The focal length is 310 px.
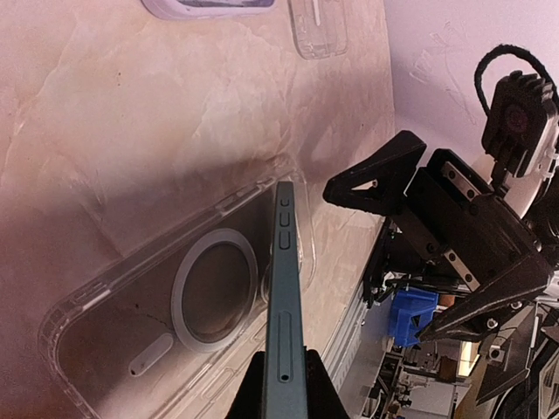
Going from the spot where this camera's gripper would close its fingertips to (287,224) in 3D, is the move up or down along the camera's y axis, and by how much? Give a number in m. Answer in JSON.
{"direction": "up", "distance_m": 0.045}

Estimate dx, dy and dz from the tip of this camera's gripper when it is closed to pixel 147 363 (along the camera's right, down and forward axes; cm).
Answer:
(-5.1, 0.6, 0.3)

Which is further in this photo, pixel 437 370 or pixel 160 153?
pixel 437 370

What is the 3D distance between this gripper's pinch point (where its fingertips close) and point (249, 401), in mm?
31

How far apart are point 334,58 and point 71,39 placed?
20.1 cm

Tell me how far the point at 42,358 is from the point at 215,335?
81mm

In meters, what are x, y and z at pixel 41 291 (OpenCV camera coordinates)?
(-0.064, 0.022, 0.063)

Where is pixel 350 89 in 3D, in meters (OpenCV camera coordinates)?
(0.064, -0.110, 0.264)

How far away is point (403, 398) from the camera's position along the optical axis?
9.838 feet

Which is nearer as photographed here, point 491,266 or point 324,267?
point 491,266

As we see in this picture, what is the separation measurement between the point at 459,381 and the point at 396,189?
4011 millimetres

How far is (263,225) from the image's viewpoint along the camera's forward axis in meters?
0.158

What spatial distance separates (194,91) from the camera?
0.348ft

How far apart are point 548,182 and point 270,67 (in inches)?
6.91

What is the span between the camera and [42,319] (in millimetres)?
63

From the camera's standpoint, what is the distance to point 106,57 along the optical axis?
0.072 metres

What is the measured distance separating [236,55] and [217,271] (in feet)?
0.310

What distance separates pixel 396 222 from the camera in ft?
0.742

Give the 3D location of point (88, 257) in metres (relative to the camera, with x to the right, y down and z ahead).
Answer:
(-0.056, 0.014, 0.077)

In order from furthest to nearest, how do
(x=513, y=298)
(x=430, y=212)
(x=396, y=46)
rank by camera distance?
(x=396, y=46) > (x=430, y=212) > (x=513, y=298)

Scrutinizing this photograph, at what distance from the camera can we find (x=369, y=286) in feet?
1.279

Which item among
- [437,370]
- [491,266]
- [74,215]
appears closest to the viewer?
[74,215]

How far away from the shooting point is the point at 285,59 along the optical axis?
15.8cm

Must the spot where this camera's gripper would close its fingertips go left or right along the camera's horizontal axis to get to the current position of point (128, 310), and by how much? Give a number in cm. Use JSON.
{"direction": "left", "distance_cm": 5.2}

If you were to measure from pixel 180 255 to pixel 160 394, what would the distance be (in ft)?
0.195

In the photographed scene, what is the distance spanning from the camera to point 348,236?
30.0 cm

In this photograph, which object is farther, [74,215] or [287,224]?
[287,224]
